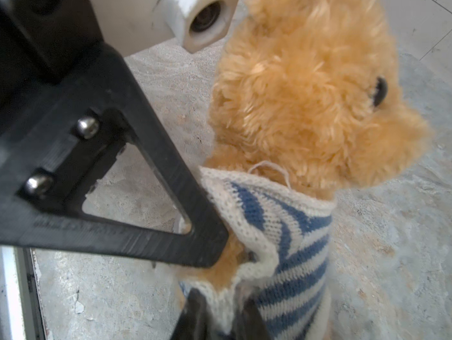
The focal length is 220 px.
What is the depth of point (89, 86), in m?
0.069
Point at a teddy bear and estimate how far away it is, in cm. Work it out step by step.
Location: (317, 128)
Endpoints: (212, 128), (411, 163)
Apparent size = sqrt((411 - 212)^2 + (163 - 128)^2) = 202 px
True size ≈ 9.4 cm
Depth = focal length * true size / apparent size = 220 * 9.4 / 202 = 10.2 cm
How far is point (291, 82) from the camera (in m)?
0.094
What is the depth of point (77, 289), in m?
0.183
